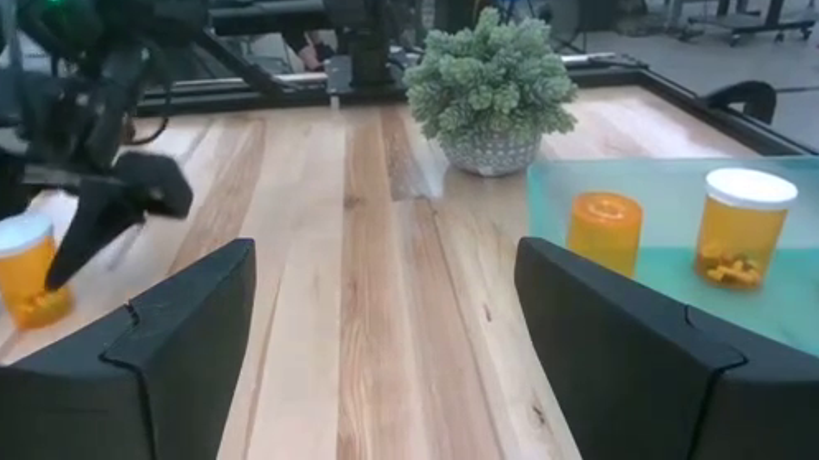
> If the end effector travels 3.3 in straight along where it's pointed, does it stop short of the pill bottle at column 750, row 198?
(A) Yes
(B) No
A
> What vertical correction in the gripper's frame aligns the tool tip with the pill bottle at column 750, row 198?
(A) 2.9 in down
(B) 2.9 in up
A
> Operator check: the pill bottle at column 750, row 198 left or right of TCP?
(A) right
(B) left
A
